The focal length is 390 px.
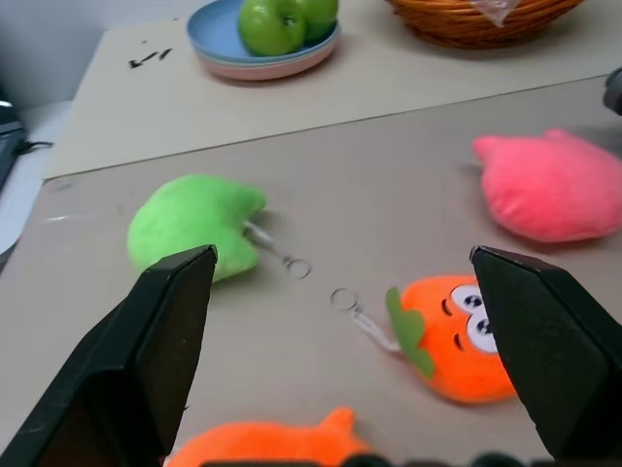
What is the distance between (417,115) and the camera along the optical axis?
367 mm

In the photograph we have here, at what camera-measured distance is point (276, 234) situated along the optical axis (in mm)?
279

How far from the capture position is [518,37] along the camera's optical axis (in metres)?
0.437

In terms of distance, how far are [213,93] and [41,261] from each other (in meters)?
0.249

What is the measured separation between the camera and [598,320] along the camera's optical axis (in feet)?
0.210

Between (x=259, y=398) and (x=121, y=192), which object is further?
(x=121, y=192)

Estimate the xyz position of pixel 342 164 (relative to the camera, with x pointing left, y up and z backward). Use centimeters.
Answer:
(-2.7, 6.0, -32.7)

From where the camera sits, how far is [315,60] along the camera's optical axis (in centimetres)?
43.2

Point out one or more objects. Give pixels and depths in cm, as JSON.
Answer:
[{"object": "toy", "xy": [263, 443], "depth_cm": 15.4}]

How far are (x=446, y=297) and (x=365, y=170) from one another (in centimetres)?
15.8

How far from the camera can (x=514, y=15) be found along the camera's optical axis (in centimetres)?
38.2

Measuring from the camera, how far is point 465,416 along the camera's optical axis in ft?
0.618

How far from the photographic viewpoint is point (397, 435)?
7.27 inches

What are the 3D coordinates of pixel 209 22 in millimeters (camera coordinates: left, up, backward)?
(130, 273, -487)

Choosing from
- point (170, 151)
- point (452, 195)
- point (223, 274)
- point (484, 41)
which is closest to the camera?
point (223, 274)

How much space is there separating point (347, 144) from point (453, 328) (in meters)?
0.211

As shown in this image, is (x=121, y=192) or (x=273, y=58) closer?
(x=121, y=192)

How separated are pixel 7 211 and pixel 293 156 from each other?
15.90 inches
